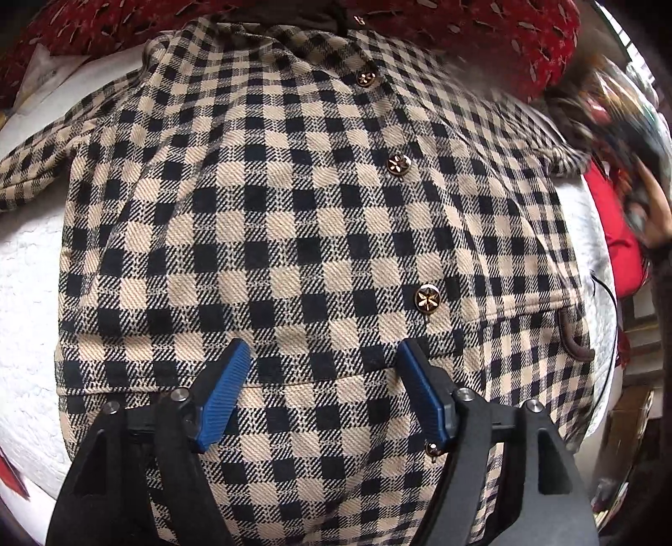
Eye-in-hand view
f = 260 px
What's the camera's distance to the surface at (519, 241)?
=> I'd say 146 millimetres.
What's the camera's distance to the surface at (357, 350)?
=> I'd say 117 millimetres.
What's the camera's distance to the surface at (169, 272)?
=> I'd say 106 millimetres.
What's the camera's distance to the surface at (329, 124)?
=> I'd say 150 millimetres.
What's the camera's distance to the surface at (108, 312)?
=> I'd say 91 millimetres.
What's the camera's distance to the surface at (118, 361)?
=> I'd say 94 millimetres.
